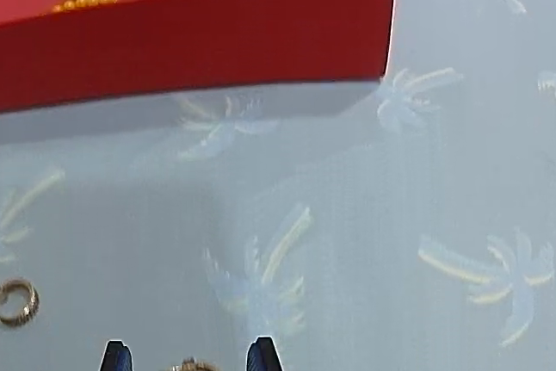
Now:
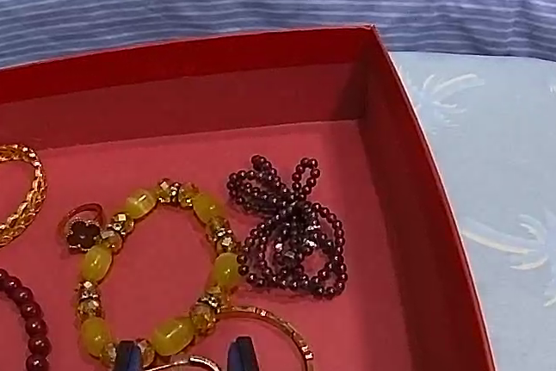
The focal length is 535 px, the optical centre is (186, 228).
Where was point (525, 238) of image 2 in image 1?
out of view
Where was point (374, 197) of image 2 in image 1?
out of view
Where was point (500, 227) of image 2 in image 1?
out of view
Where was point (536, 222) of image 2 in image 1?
out of view
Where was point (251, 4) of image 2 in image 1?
out of view
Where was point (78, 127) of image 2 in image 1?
out of view
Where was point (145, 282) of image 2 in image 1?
out of view
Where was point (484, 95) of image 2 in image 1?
out of view
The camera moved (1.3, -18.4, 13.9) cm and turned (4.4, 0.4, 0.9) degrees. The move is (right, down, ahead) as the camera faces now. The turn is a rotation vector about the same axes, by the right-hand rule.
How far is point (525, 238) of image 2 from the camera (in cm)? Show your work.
Same point in image 1: out of view, so can't triangulate
Depth by eye ≈ 17.0 cm
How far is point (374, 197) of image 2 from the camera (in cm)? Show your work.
Same point in image 1: out of view, so can't triangulate
Depth by eye ≈ 19.5 cm
